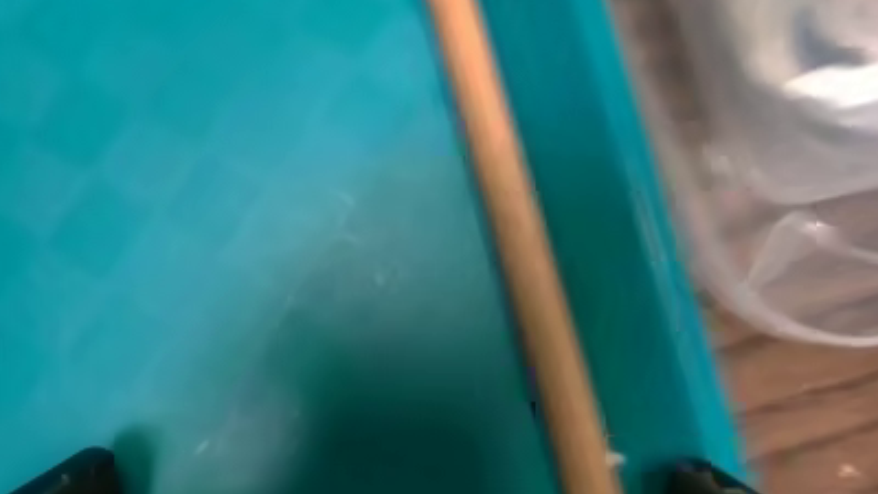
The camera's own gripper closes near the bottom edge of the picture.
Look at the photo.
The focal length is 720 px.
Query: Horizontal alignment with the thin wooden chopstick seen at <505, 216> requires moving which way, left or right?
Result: Right
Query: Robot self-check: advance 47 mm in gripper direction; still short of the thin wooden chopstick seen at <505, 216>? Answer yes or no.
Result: No
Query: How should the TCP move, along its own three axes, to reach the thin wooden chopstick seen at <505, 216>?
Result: Right 18 mm, up 26 mm, forward 30 mm
